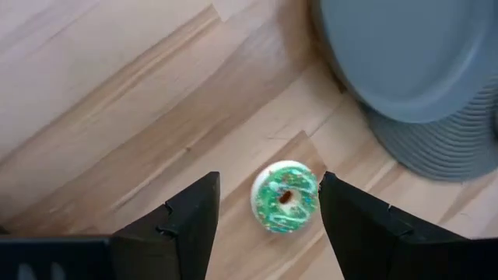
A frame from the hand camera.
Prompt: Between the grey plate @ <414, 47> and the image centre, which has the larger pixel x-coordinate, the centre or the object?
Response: the object

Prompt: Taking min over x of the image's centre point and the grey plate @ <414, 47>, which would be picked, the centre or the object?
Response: the centre

